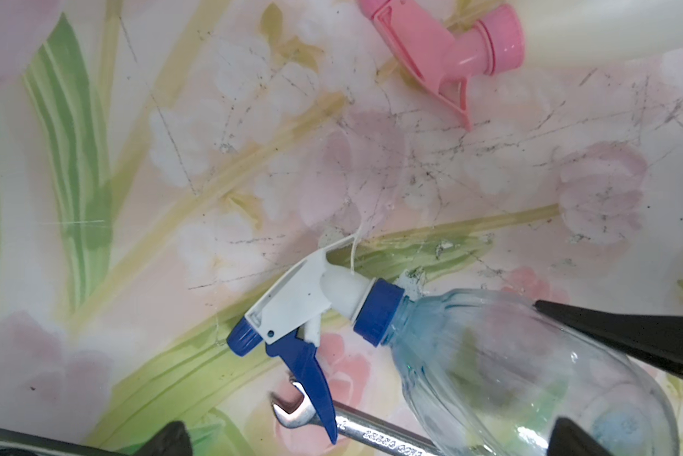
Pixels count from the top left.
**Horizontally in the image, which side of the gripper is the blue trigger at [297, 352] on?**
left

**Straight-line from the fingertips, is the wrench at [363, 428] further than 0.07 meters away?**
Yes

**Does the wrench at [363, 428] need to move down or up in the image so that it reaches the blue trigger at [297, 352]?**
up

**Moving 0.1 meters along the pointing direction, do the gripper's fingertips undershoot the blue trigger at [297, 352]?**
No

